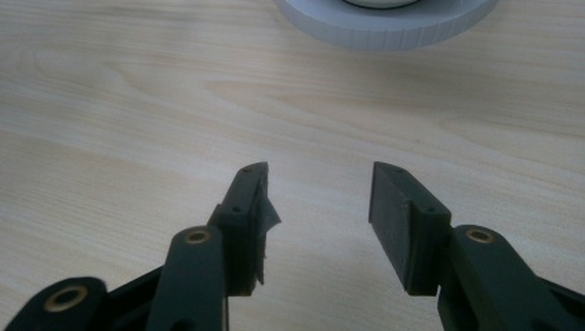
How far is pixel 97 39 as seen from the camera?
0.234 meters

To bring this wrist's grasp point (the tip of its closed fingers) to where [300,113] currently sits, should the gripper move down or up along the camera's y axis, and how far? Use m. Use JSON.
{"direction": "up", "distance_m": 0.037}

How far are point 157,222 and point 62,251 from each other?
5.3 centimetres

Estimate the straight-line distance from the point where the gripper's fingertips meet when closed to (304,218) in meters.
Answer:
0.043

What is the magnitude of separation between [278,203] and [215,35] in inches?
5.46

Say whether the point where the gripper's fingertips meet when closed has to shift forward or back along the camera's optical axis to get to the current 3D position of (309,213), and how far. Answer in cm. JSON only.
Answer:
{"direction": "forward", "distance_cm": 3.8}

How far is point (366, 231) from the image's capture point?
14.3 cm

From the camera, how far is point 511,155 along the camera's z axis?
150 mm

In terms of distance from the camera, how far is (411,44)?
0.609 feet

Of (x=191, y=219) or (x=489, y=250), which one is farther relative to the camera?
(x=191, y=219)

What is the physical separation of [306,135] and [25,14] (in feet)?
0.925

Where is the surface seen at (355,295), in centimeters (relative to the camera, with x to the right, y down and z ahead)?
(2.8, 5.8, 13.2)

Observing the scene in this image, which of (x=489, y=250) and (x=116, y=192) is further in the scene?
(x=116, y=192)

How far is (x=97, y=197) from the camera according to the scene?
0.170 meters

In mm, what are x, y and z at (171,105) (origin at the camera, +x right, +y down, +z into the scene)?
(-78, -39, 193)

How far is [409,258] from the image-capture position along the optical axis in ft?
0.246

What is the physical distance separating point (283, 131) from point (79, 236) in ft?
0.411

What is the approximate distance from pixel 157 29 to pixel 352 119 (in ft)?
0.552

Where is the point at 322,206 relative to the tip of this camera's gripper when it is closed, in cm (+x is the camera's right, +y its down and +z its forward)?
(0.6, 1.4, 3.9)

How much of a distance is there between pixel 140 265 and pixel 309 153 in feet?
0.342

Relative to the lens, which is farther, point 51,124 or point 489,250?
point 51,124

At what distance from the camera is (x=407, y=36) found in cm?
18.2

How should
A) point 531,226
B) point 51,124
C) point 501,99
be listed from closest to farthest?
point 531,226 < point 501,99 < point 51,124

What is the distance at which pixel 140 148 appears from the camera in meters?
0.182

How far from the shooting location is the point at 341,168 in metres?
0.159

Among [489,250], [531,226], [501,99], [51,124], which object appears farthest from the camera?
[51,124]

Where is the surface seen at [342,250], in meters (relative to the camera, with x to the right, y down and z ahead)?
(0.024, 0.040, 0.141)
